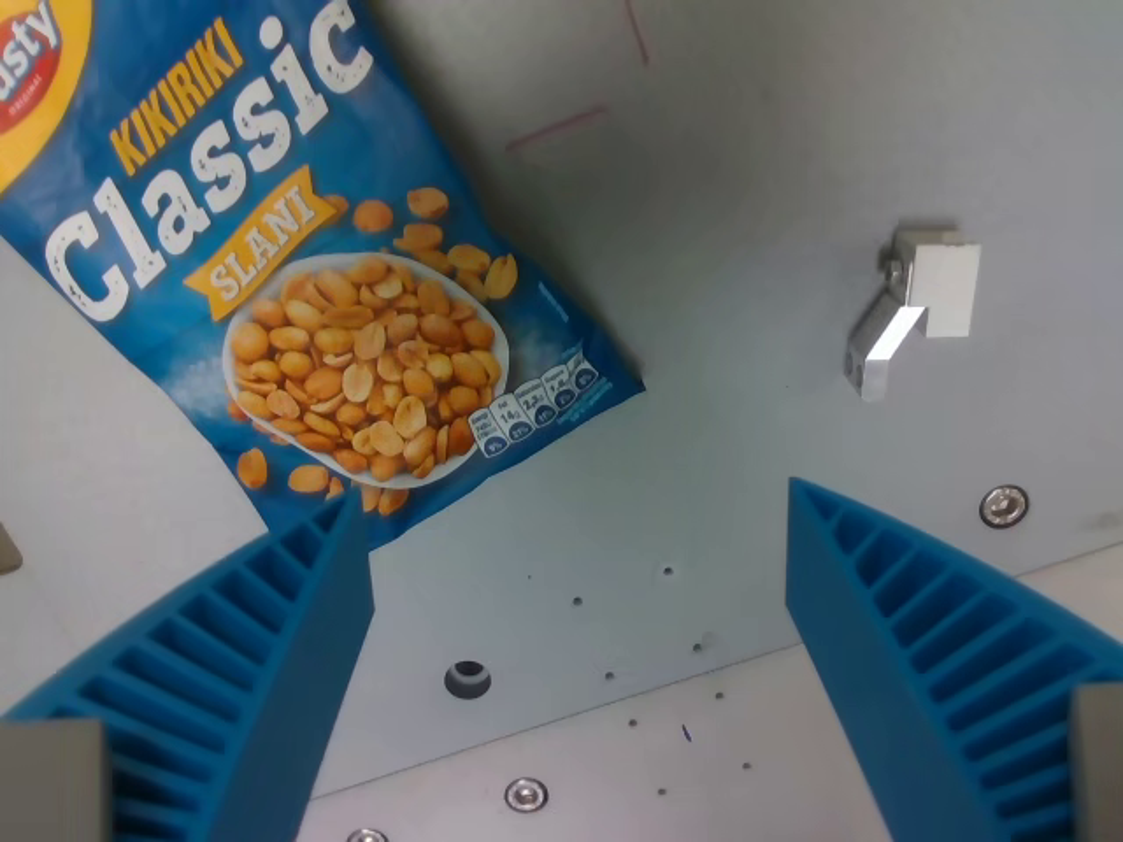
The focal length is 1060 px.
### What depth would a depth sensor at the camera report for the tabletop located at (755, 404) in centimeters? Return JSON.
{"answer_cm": 37.1}

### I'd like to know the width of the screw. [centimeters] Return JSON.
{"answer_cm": 1.8}

